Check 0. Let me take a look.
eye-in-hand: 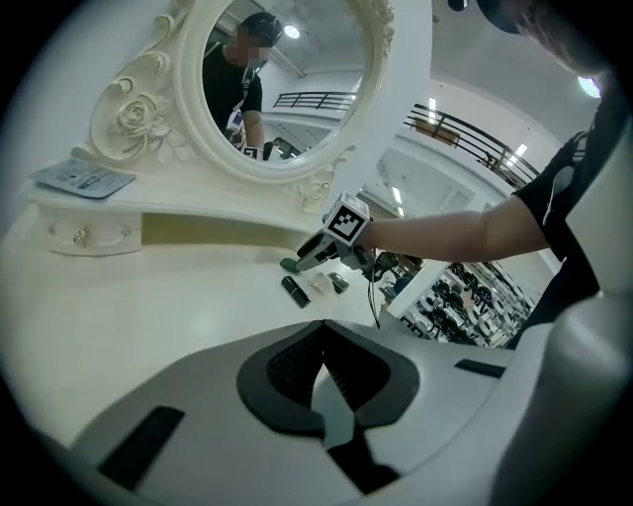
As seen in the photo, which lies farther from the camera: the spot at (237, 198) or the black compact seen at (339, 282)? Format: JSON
{"answer": "black compact seen at (339, 282)"}

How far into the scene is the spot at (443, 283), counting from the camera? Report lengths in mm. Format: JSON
{"answer_mm": 2125}

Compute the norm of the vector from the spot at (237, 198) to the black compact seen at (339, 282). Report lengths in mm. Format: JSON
{"answer_mm": 355}

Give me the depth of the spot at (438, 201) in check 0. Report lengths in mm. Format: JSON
{"answer_mm": 2822}

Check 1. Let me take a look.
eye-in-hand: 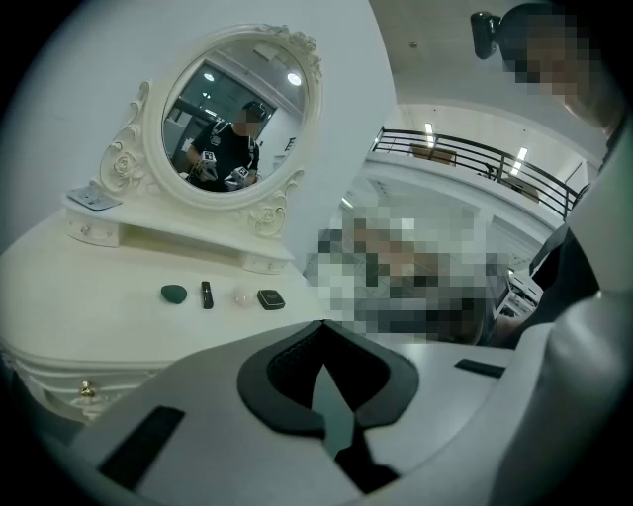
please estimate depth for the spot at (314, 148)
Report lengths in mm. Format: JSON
{"answer_mm": 534}

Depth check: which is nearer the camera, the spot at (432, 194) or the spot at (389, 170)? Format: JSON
{"answer": "spot at (432, 194)"}

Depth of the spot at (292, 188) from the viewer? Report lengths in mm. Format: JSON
{"answer_mm": 565}

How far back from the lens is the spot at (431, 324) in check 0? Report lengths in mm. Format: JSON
{"answer_mm": 2099}

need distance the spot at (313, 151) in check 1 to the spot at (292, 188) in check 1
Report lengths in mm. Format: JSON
{"answer_mm": 173}

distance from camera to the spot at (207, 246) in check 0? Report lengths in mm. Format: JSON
{"answer_mm": 267}

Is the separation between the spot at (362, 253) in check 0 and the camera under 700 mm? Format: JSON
{"answer": true}

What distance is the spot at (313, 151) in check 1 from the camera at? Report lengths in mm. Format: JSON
{"answer_mm": 538}

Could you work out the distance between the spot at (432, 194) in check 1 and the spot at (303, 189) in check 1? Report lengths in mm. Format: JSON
{"answer_mm": 2604}

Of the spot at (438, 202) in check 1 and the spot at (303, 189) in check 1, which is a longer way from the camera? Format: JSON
{"answer": "spot at (438, 202) in check 1"}

